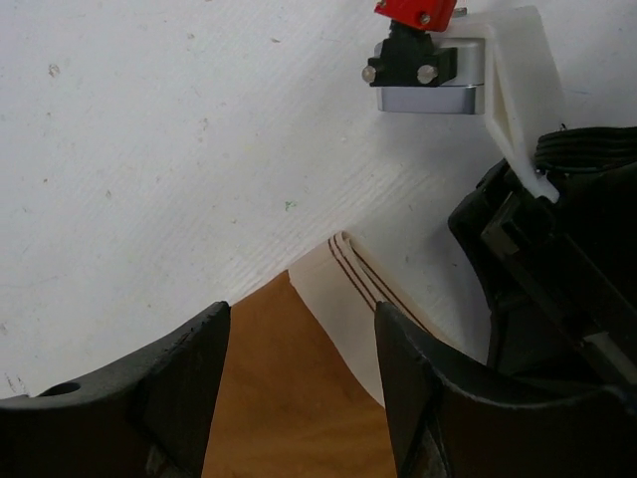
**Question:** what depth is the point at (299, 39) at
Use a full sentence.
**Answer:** Along the camera's viewing axis, the point at (299, 39) is 207 mm out.

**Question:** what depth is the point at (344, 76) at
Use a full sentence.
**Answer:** Along the camera's viewing axis, the point at (344, 76) is 204 mm out.

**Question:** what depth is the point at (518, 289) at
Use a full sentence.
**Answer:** Along the camera's viewing axis, the point at (518, 289) is 135 mm out.

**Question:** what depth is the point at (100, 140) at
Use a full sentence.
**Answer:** Along the camera's viewing axis, the point at (100, 140) is 231 mm out.

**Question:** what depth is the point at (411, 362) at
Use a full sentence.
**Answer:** Along the camera's viewing axis, the point at (411, 362) is 94 mm out.

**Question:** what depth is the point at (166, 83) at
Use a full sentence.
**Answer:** Along the camera's viewing axis, the point at (166, 83) is 222 mm out.

